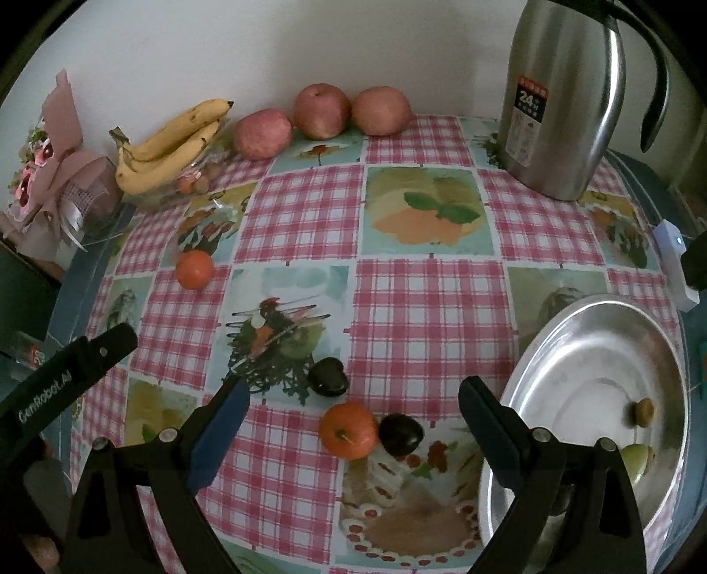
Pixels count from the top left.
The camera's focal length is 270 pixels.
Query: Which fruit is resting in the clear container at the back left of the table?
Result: Bananas
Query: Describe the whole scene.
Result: A table against a pale wall is covered with a cloth of pink checks and printed food pictures. Various fruits are set out on it, along with a tall metal jug and a shallow metal basin. Black gripper parts show at the lower edge, and a wrapped bouquet is at the left.
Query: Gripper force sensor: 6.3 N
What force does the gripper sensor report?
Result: 6.3 N
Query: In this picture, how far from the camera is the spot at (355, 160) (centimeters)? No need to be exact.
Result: 27
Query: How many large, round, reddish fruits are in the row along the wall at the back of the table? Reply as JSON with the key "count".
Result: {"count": 3}
